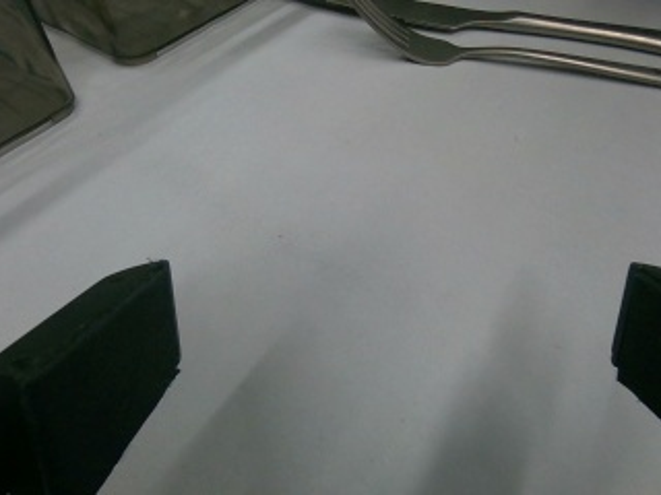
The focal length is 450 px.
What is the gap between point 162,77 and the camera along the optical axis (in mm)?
190

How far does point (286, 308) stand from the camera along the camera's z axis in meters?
0.13

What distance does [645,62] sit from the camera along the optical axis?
0.22 m

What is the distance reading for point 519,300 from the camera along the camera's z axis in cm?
13.3

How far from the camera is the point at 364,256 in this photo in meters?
0.14

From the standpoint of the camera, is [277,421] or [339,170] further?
[339,170]

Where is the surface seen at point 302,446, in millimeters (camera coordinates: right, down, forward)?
(-7, 48, 107)

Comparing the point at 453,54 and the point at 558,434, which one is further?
the point at 453,54

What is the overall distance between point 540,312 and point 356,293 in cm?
5.5

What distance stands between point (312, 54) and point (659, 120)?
158 millimetres

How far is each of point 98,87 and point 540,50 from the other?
204 millimetres

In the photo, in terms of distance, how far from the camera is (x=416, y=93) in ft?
0.63

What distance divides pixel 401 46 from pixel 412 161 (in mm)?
72

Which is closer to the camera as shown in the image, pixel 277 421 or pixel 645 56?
pixel 277 421

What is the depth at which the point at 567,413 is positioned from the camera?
4.47 inches

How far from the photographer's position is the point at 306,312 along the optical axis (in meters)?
0.13

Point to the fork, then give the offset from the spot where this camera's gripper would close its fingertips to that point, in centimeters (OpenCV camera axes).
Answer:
(540, 58), offset (8.2, -9.6, 9.3)

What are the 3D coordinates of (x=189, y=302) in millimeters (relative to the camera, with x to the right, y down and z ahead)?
(-40, 16, 130)
